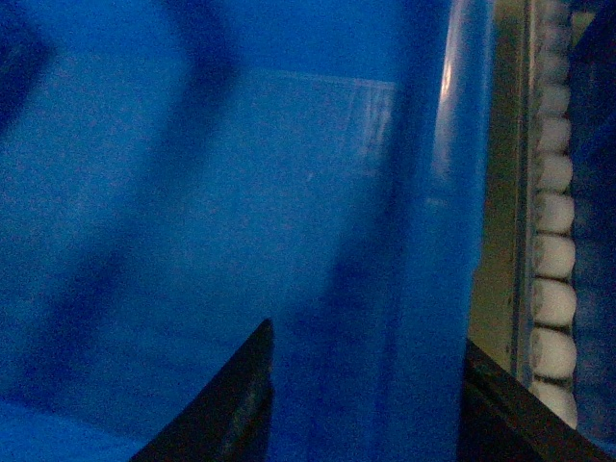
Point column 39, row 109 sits 328 mm from the camera.
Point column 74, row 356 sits 244 mm from the camera.
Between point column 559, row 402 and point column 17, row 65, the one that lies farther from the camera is point column 17, row 65.
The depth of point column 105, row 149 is 306 mm.
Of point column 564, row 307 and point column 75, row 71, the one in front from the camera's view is point column 564, row 307.
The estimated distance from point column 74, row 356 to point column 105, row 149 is 159 mm.
